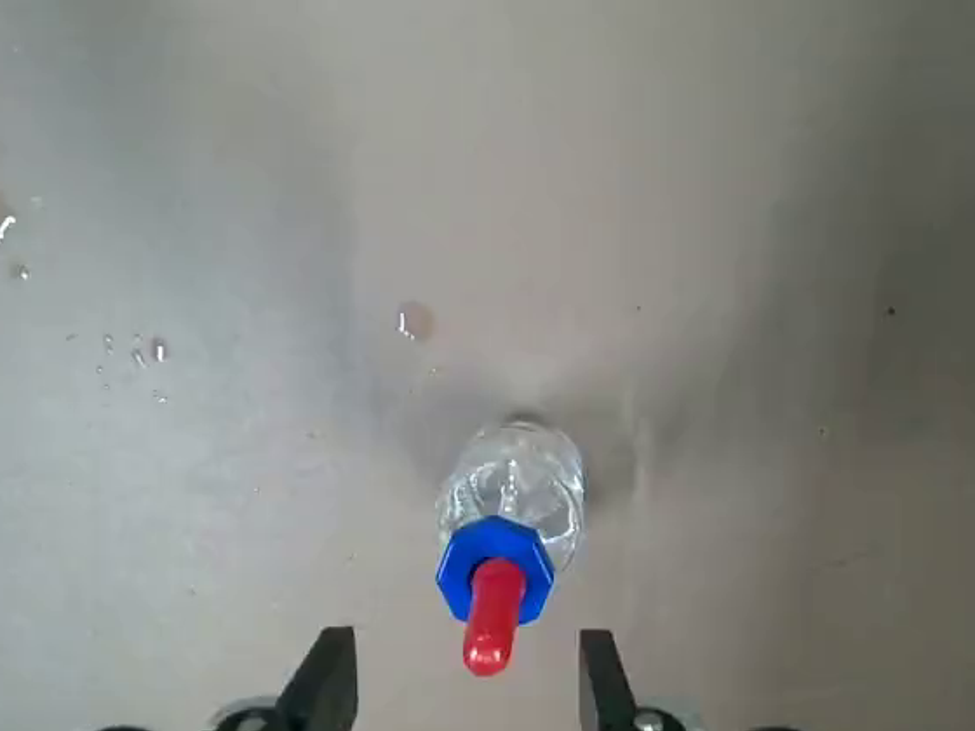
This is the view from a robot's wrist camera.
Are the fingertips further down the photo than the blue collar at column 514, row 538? Yes.
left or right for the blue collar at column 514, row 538 Confirmed: right.
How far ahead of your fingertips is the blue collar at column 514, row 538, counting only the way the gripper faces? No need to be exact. 2 in or so.
